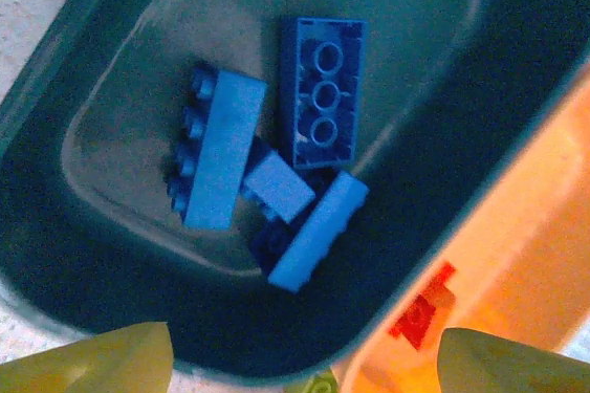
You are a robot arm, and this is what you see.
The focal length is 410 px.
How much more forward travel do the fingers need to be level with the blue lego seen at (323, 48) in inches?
4.6in
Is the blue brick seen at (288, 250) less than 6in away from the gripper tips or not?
Yes
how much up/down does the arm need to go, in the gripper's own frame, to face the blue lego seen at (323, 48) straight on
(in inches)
Up by 2.0in
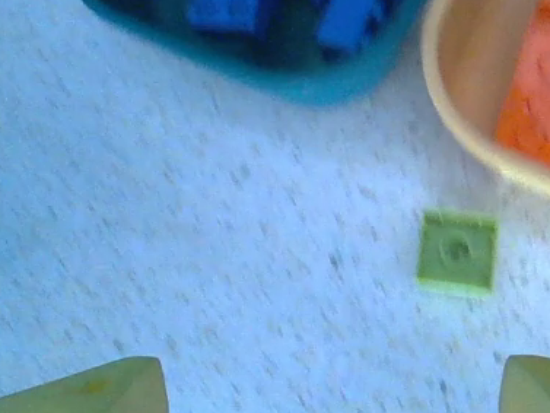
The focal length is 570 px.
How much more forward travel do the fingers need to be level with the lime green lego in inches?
5.2in
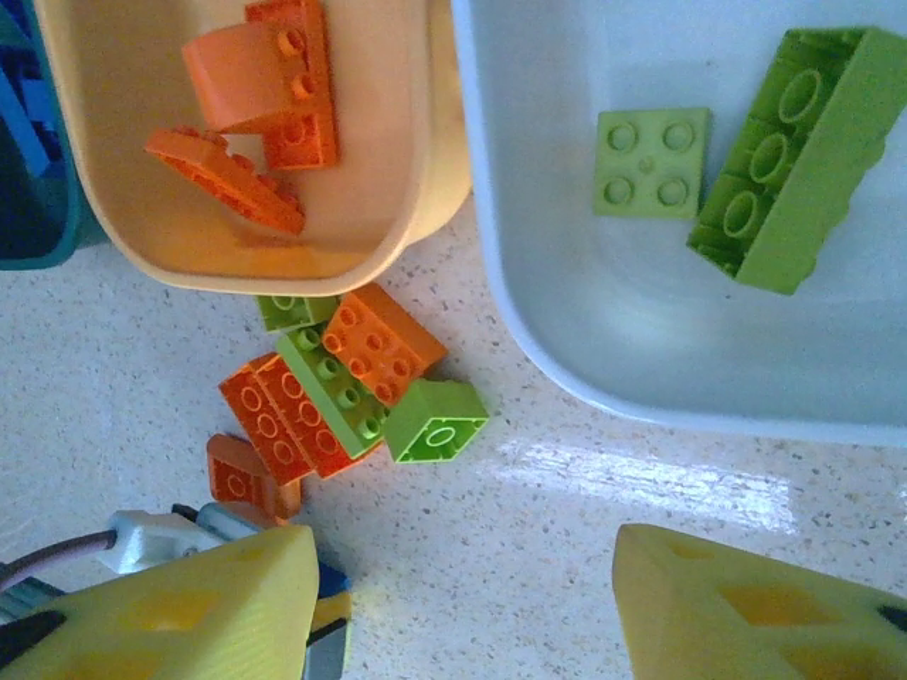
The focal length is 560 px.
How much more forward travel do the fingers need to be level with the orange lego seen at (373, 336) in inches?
5.7in
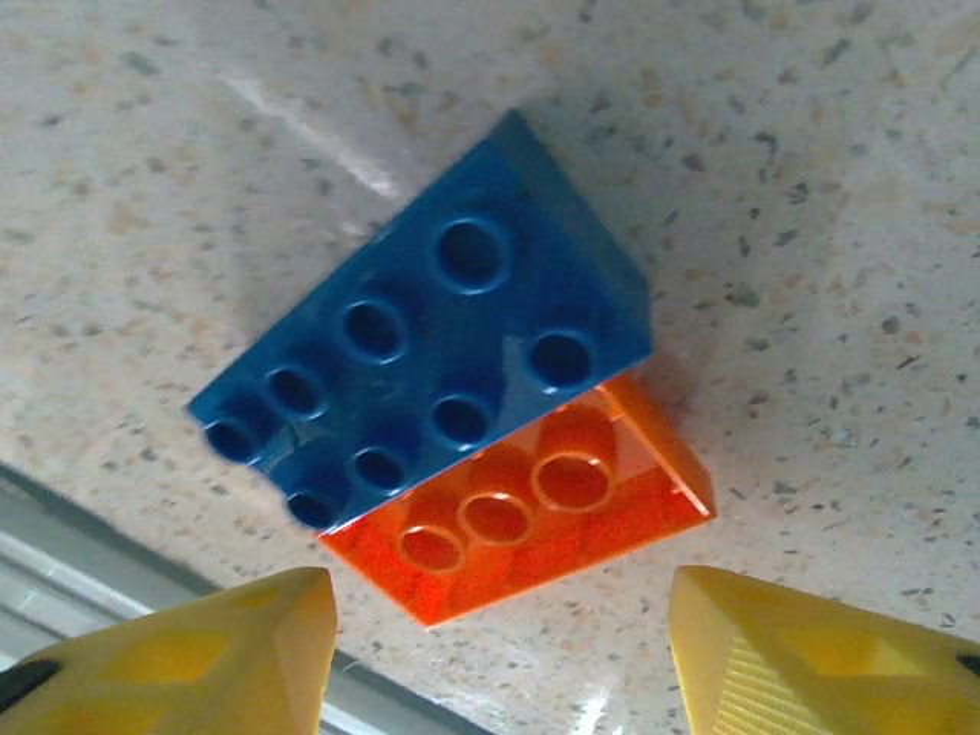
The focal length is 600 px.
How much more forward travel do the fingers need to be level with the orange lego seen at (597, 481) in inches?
0.3in
